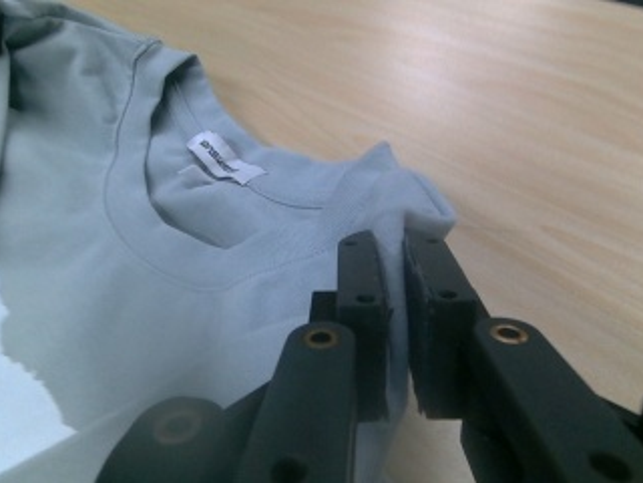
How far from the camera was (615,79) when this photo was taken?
0.214 metres

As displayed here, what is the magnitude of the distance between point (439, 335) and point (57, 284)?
16.8 centimetres

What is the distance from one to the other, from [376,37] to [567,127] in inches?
5.17

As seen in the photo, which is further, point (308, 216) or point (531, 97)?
point (531, 97)

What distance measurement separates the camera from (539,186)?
0.603 ft

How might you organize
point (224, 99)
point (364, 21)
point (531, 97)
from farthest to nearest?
point (364, 21)
point (224, 99)
point (531, 97)

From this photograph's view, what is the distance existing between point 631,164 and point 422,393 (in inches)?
6.61

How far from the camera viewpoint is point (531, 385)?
0.187ft

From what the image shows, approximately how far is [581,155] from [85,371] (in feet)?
0.715

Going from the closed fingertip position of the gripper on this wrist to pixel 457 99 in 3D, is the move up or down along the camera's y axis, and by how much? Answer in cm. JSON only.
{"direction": "up", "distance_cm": 8.1}

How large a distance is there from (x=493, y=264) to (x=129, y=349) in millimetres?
139

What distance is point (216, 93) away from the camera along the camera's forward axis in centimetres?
26.5

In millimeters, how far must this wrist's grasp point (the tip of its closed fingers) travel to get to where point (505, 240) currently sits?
84

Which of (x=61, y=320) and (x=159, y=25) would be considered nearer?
(x=61, y=320)

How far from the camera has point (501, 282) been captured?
6.37 inches

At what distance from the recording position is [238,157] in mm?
216

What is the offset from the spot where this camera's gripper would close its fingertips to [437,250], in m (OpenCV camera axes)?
(0.009, -0.004, -0.017)

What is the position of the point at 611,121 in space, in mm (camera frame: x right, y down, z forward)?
(138, -57, 198)

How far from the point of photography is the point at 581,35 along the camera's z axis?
0.239m

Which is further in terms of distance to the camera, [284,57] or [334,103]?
[284,57]

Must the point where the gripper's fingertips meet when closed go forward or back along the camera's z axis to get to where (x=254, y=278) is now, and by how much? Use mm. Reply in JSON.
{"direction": "forward", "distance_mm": 60}

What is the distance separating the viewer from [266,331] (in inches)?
5.86

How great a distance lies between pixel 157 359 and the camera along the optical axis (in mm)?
154

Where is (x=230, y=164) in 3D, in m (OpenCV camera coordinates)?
(-0.043, -0.037, 0.212)

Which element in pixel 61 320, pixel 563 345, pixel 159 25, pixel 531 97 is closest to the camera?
pixel 563 345

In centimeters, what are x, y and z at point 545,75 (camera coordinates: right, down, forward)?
(12.0, -8.8, 22.4)

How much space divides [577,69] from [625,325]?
147 millimetres
